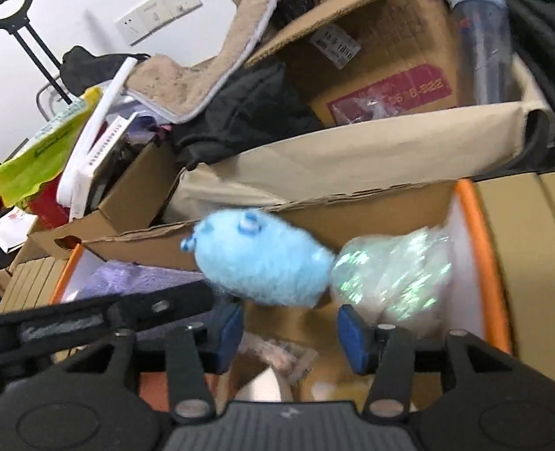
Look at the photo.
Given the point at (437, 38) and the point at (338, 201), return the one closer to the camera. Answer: Of the point at (437, 38) and the point at (338, 201), the lower depth value goes to the point at (338, 201).
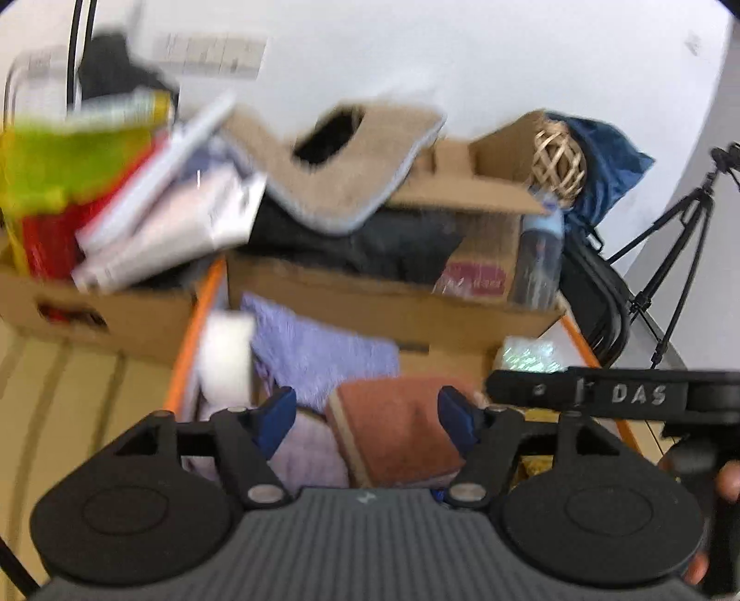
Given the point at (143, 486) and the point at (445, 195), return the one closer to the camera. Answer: Of the point at (143, 486) and the point at (445, 195), the lower depth value goes to the point at (143, 486).
